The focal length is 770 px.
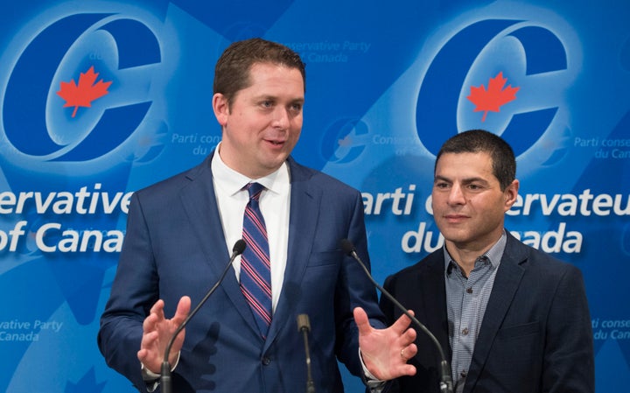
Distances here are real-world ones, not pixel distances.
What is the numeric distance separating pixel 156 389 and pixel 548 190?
2387 mm

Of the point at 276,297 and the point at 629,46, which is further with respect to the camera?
the point at 629,46

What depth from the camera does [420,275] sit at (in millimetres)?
3172

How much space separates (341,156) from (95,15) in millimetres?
1487

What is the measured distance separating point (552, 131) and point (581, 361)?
1614mm

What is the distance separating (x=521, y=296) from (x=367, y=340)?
0.71 meters

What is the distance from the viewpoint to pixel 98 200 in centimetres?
400

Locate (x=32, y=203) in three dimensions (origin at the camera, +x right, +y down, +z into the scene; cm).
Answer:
(-146, 4, 399)

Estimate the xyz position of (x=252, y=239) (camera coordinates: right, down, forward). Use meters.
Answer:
(-0.23, 0.16, 2.79)

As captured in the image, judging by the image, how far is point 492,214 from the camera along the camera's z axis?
3.05 m

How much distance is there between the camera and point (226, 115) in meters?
2.93

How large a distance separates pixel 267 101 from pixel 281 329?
819 millimetres

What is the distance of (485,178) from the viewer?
3.06 m

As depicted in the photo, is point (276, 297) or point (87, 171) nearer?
point (276, 297)

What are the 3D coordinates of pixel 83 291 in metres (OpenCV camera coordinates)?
(-1.19, 0.49, 3.97)

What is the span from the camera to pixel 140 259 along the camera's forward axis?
2.78 m

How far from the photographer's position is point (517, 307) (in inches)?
115

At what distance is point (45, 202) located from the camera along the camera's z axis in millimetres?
3980

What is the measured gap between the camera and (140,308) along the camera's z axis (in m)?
2.79

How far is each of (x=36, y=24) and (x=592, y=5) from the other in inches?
117

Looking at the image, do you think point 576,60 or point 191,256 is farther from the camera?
point 576,60
